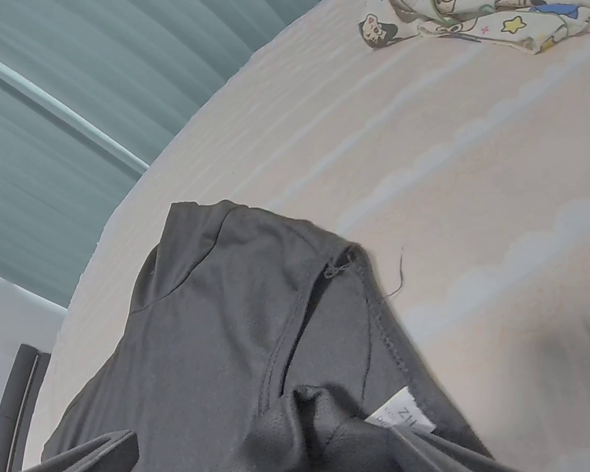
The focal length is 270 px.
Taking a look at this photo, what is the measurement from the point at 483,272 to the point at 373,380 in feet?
0.21

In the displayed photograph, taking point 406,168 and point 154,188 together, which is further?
point 154,188

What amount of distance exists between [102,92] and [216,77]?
58.4 cm

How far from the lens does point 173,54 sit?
1.16m

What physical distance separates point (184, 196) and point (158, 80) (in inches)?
45.65

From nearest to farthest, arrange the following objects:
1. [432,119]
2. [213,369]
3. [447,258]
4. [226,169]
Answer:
[447,258] → [213,369] → [432,119] → [226,169]

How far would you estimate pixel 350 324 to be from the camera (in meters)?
0.12

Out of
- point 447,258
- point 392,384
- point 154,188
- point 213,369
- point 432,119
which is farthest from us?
point 154,188

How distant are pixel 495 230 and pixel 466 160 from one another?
49mm

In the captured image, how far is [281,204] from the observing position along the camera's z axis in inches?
8.92

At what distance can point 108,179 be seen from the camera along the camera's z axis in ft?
4.59

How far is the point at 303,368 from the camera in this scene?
0.398 feet

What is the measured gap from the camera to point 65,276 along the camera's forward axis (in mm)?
1663

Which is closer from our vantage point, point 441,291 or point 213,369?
point 441,291

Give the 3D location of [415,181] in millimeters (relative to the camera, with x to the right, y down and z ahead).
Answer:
(69, -32, 155)

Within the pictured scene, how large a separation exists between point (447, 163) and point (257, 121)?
1.076ft

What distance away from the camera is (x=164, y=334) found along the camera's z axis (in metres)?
0.21

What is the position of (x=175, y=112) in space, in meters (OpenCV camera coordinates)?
(-0.593, -0.666, 1.322)

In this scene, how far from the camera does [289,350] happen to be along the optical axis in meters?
0.13

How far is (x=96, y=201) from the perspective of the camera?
1445mm

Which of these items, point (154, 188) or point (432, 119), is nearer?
point (432, 119)

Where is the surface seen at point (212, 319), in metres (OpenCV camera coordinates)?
(-0.059, 0.060, 0.185)

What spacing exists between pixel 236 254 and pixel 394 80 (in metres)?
0.21
